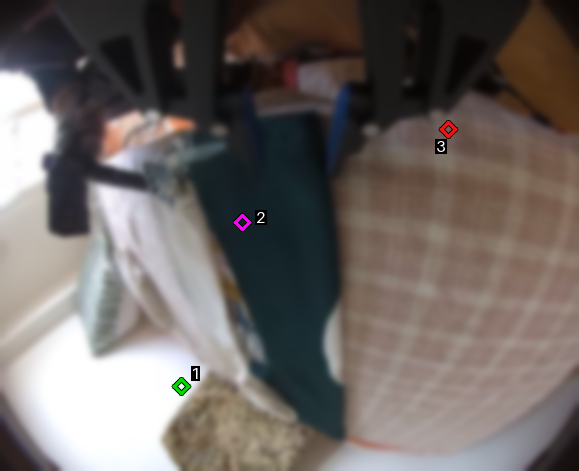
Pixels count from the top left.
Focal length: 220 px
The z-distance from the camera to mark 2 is 0.169 m.
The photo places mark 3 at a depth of 0.083 m.
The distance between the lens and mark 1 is 0.536 m.
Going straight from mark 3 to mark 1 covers 0.867 m.
